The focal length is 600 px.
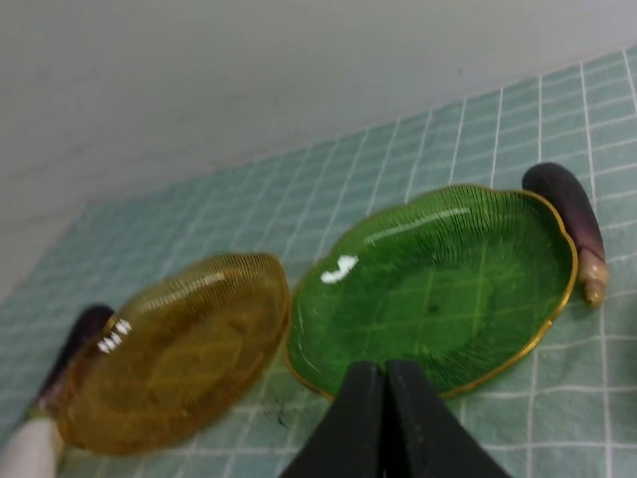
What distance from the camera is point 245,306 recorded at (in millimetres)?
647

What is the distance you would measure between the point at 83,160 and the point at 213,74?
30.6 cm

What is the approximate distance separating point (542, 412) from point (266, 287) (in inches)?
12.52

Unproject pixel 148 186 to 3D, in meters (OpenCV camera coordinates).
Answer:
(-0.279, -0.087, 1.024)

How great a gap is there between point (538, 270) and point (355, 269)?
0.175m

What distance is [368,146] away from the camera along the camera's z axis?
801 mm

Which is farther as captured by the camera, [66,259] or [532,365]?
[66,259]

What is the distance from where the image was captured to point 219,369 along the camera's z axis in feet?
1.946

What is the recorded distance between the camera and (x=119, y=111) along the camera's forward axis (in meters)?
0.925

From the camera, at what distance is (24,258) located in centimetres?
105.1

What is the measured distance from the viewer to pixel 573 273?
0.429 m

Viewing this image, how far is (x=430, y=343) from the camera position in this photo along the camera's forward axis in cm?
49.3

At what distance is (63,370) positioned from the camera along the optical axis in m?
0.647

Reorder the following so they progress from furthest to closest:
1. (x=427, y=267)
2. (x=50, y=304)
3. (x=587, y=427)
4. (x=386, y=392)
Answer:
(x=50, y=304), (x=427, y=267), (x=587, y=427), (x=386, y=392)

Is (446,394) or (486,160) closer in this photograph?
(446,394)

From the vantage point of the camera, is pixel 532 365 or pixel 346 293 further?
pixel 346 293

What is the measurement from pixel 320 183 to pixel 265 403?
340mm

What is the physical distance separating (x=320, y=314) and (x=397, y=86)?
0.379 meters

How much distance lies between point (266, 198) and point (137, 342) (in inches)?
10.09

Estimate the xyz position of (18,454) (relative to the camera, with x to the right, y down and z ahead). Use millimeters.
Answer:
(-267, 192, 557)

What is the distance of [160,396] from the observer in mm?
606

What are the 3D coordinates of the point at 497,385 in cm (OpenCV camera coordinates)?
(13.2, 10.8, 43.4)

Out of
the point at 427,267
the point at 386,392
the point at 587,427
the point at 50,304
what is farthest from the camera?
the point at 50,304
